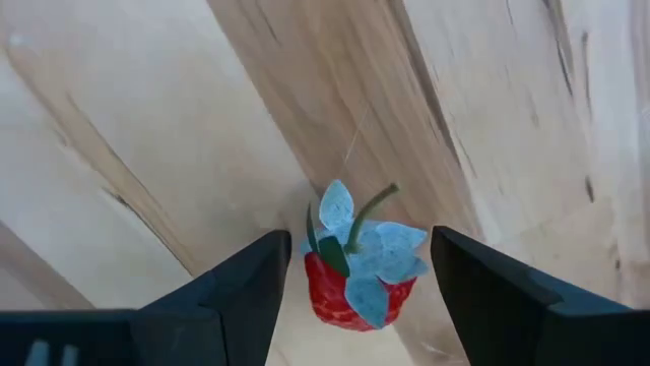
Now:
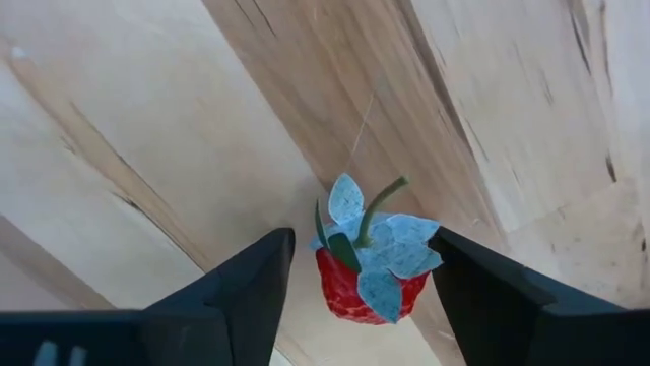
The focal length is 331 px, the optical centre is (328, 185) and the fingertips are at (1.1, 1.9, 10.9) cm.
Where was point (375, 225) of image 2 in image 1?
[364, 231]
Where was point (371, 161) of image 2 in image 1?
[363, 167]
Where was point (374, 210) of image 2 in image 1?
[364, 217]
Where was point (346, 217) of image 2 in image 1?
[337, 222]
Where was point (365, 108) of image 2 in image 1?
[360, 118]
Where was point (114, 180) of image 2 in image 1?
[106, 176]
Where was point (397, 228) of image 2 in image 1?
[386, 235]
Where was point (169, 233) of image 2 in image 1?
[158, 233]
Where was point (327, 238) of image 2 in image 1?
[317, 242]
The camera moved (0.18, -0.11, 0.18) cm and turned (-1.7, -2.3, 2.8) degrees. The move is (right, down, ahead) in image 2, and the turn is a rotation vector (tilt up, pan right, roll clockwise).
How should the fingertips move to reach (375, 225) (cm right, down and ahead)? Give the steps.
Same point in image 1: (364, 231)
Lens distortion: small
Without the rotation = (364, 231) rotated by (1.7, 2.3, -2.8) degrees = (379, 219)
Parallax in y = 219 − 225 = -6 px, too small to triangulate
Estimated depth ≈ 9.2 cm
Right of the camera = (x − centre x) × depth / focal length = (375 − 328) × 9.2 / 331 = 1.3 cm
Down from the camera = (y − centre y) × depth / focal length = (225 − 185) × 9.2 / 331 = 1.1 cm
From the fingertips = (right, down, depth) − fingertips = (1.3, 1.1, 9.2) − (1.1, 1.9, 10.9) = (0.2, -0.8, -1.7) cm
Between the fingers? maybe
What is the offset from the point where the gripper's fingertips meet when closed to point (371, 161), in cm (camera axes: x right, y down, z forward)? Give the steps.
Same point in image 1: (363, 167)
Lens distortion: small
Without the rotation = (363, 167) rotated by (1.7, 2.3, -2.8) degrees = (375, 155)
Parallax in y = 155 − 161 = -6 px, too small to triangulate
Estimated depth ≈ 9.7 cm
Right of the camera = (x − centre x) × depth / focal length = (371 − 328) × 9.7 / 331 = 1.3 cm
Down from the camera = (y − centre y) × depth / focal length = (161 − 185) × 9.7 / 331 = -0.7 cm
From the fingertips = (right, down, depth) − fingertips = (1.3, -0.7, 9.7) − (1.1, 1.9, 10.9) = (0.2, -2.6, -1.2) cm
Between the fingers? no
